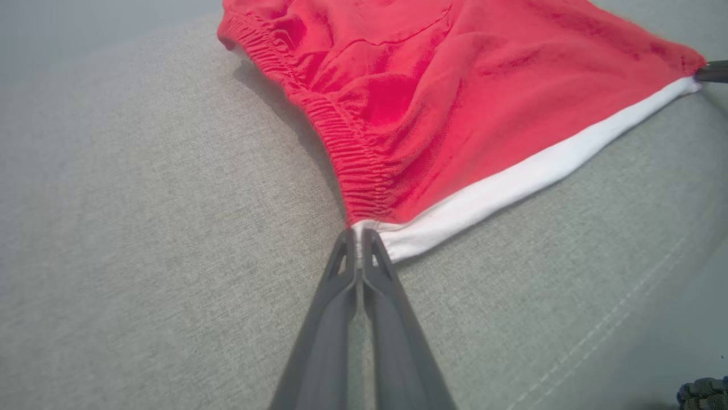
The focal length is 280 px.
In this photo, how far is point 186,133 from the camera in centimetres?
16.1

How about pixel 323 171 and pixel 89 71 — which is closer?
pixel 323 171

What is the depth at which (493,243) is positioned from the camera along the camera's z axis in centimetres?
13.3

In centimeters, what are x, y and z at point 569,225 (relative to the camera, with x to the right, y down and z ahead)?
(10.4, 0.5, 13.9)

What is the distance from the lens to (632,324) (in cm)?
12.1

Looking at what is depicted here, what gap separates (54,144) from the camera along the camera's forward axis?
0.529 feet

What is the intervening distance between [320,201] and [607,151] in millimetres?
172

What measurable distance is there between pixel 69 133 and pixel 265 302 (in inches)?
6.97

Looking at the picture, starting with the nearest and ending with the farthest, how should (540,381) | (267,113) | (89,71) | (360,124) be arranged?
(540,381) < (360,124) < (267,113) < (89,71)

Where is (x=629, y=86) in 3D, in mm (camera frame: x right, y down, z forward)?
(183, -89, 182)

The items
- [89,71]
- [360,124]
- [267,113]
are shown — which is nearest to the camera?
[360,124]

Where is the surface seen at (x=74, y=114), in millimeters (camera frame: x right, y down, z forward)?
(-196, -69, 179)

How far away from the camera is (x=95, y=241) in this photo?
124 millimetres

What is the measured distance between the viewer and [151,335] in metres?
0.10

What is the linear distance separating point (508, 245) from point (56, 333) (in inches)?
7.71

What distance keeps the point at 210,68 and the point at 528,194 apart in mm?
231

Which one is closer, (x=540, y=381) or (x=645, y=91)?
(x=540, y=381)

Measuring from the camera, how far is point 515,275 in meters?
0.13

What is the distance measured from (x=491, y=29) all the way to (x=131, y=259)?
0.26 meters

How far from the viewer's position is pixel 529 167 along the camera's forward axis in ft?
0.48

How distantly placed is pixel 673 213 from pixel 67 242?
0.31 meters

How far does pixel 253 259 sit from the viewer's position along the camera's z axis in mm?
121
